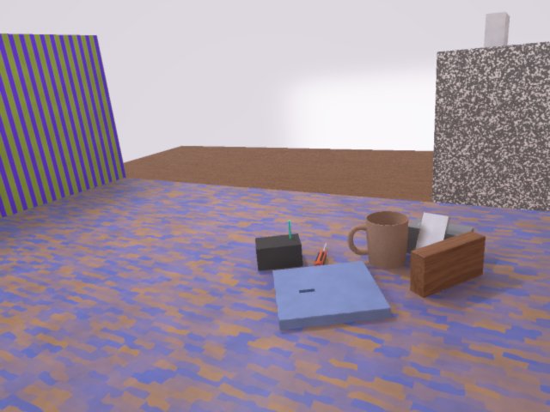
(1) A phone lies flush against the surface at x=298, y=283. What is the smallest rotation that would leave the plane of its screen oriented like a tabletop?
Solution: 0 deg.
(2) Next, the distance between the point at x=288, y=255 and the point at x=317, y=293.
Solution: 0.13 meters.
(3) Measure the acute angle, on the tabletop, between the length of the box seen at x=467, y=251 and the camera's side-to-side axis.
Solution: 26 deg.
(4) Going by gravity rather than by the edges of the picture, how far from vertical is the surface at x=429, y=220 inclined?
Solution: 29 deg.
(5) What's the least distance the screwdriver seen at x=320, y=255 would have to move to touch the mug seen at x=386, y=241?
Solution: 0.05 meters.
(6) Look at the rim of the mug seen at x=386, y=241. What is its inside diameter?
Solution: 0.07 meters.
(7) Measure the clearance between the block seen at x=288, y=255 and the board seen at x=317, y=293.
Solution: 0.04 meters.
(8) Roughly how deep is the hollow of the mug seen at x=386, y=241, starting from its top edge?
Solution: 0.08 meters.
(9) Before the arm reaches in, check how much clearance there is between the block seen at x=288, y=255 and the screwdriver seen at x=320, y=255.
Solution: 0.02 meters.
